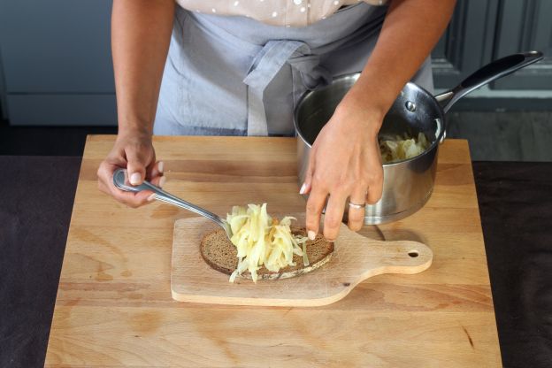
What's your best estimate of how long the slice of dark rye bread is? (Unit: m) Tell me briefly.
My estimate is 0.15 m.
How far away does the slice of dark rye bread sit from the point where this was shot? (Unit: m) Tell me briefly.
1.39 m.
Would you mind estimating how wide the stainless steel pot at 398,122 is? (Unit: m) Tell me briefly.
It's about 0.18 m across.
